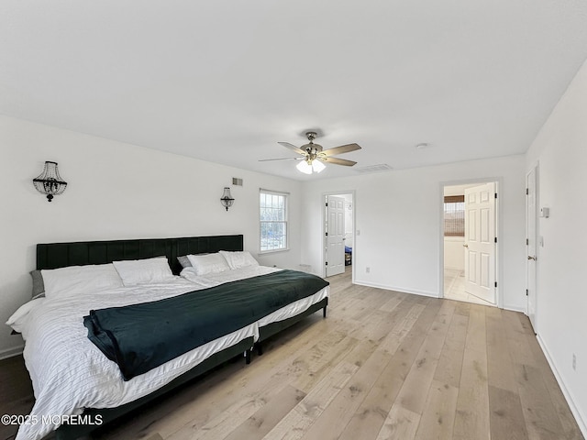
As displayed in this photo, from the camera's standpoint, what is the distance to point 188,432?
1.66 metres

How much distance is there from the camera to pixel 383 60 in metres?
1.65

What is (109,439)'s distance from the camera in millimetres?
1586

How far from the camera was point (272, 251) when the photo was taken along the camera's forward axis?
18.4ft

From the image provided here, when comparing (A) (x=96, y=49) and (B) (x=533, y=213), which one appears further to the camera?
(B) (x=533, y=213)

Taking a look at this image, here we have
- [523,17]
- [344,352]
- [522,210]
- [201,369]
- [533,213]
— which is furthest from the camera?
[522,210]

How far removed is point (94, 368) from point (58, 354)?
0.79 feet

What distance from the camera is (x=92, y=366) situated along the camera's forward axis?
4.88ft

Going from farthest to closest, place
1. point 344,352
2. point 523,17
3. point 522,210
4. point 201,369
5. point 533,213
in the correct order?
point 522,210, point 533,213, point 344,352, point 201,369, point 523,17

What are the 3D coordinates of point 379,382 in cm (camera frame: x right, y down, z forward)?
(76, 144, 217)

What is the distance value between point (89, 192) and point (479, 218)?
20.0 ft

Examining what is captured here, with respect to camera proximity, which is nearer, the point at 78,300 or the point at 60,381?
the point at 60,381

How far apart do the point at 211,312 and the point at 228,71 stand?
6.44 feet

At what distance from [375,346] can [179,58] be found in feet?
10.7

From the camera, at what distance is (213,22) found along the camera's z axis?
4.43 ft

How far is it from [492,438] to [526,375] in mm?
1063

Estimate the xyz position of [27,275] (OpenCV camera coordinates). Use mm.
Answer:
(-2869, 597, 2646)

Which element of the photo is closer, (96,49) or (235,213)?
(96,49)

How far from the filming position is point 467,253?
4879 mm

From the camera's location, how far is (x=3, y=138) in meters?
2.52

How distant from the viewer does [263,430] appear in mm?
1672

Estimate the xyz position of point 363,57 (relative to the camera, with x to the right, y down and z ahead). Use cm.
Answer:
(46, -107, 162)

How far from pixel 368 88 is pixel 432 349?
2773 mm
